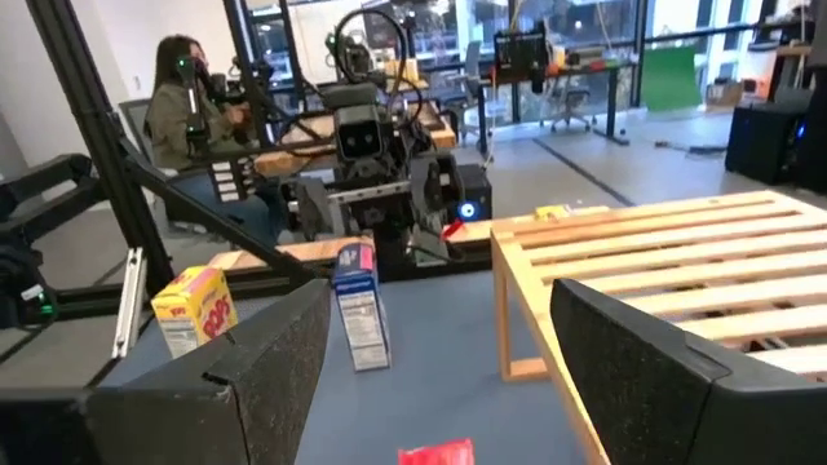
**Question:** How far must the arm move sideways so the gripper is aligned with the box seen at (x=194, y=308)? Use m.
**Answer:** left: 0.234 m

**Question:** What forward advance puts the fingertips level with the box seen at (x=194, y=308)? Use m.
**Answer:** 0.281 m

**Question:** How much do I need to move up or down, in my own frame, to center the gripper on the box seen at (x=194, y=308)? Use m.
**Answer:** down: 0.173 m

